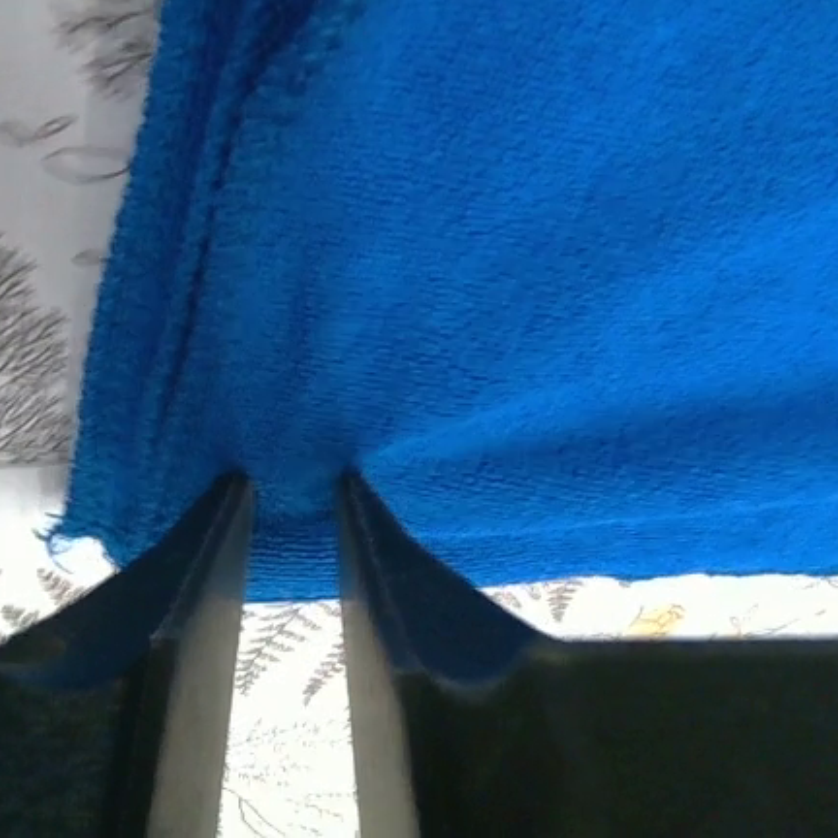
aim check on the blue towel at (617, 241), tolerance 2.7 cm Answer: no
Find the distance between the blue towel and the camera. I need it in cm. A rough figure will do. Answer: 13
